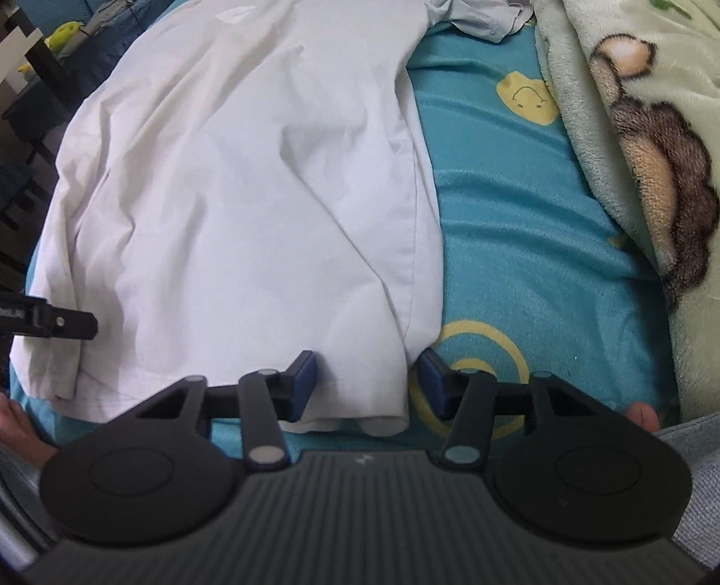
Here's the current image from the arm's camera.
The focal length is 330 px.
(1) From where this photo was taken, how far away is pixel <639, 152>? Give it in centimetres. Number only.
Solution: 12.9
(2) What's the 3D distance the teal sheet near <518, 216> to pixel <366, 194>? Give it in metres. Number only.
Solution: 0.097
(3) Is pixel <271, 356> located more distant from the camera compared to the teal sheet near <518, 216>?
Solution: no
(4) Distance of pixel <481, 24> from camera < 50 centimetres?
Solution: yes
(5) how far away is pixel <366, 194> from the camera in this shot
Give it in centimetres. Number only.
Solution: 18.3
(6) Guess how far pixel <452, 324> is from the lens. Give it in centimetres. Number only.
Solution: 17.0
